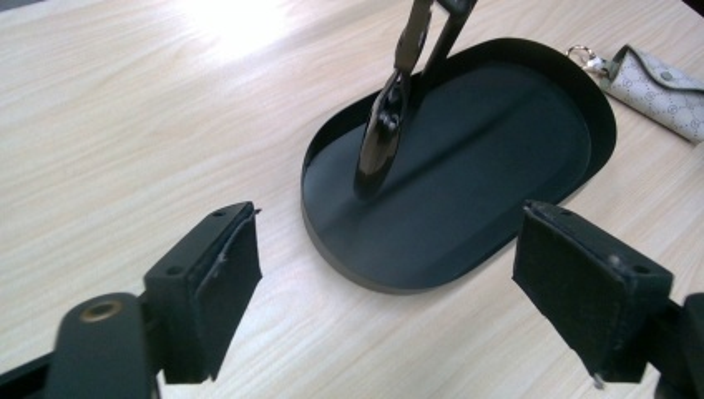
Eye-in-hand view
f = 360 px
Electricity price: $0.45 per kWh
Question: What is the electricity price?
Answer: $0.45 per kWh

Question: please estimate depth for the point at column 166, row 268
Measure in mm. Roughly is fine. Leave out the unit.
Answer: 66

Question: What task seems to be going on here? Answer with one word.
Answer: Grasping

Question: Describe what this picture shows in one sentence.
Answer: A two-fingered gripper reaches over a light wooden surface toward a black oval tray with a shiny dark object standing in it, while a grey patterned pouch with a metal ring lies nearby.

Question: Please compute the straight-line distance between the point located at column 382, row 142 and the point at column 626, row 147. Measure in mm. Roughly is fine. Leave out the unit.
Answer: 289

